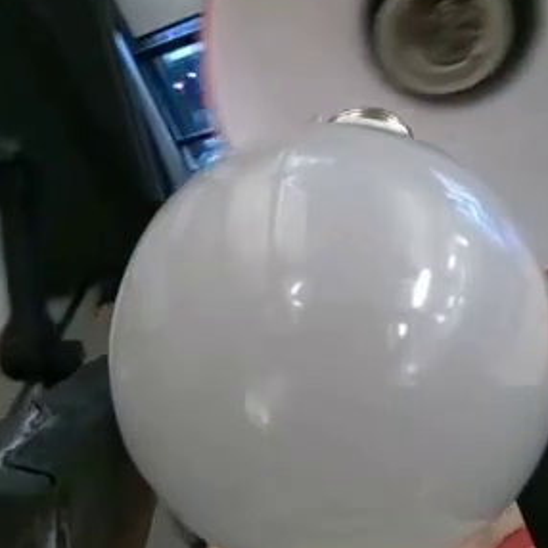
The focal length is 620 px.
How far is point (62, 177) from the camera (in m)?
2.840
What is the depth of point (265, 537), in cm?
7.1
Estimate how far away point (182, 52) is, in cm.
315.1
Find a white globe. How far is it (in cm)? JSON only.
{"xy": [340, 336], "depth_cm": 6.9}
